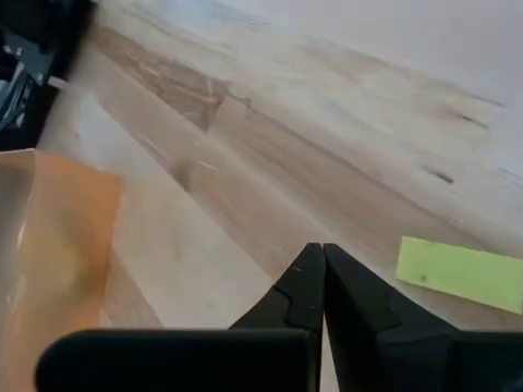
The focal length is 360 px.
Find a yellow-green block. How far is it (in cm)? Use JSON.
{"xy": [483, 277], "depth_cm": 13.8}
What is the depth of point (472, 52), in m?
0.159
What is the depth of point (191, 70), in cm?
28.2
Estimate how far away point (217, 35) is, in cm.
26.9
